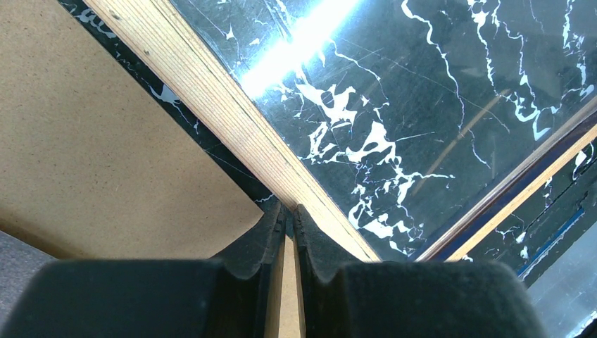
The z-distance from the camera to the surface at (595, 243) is 0.422 m.
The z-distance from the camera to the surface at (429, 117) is 0.188 m.
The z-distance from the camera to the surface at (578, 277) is 0.459 m.
